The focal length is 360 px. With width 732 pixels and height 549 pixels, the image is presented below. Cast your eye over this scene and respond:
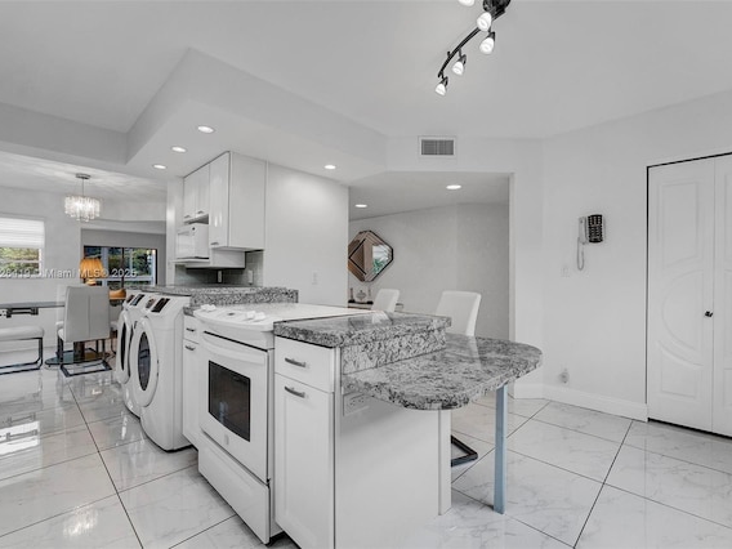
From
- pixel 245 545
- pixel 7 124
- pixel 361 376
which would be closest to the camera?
pixel 361 376

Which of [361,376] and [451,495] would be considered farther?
[451,495]

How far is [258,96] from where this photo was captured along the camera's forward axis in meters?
2.54

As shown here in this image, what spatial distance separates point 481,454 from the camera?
2.35 metres

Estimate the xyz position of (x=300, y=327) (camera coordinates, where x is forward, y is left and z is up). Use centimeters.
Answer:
(148, 26, -22)

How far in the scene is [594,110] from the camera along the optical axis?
2.86 m

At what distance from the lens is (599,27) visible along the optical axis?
194 cm

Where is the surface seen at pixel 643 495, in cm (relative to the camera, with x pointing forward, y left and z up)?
(185, -150, -119)

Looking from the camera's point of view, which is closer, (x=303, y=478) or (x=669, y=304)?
(x=303, y=478)

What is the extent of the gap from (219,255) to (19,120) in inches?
71.6

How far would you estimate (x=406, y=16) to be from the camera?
1888 mm

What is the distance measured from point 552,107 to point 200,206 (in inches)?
133

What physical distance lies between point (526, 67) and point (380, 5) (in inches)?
43.6

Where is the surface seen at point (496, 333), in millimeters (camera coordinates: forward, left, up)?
(5151, -1933, -865)

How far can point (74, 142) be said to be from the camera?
3.28 m

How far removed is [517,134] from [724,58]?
148 centimetres

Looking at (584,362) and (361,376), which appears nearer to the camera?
(361,376)

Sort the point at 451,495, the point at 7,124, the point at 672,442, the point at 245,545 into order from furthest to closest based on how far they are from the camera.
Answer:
the point at 7,124 → the point at 672,442 → the point at 451,495 → the point at 245,545

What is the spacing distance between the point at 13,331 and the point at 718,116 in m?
7.27

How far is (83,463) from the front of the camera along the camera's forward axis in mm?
2342

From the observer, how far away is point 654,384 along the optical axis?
2.81 meters

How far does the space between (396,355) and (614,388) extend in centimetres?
258

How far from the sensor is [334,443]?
1340 millimetres
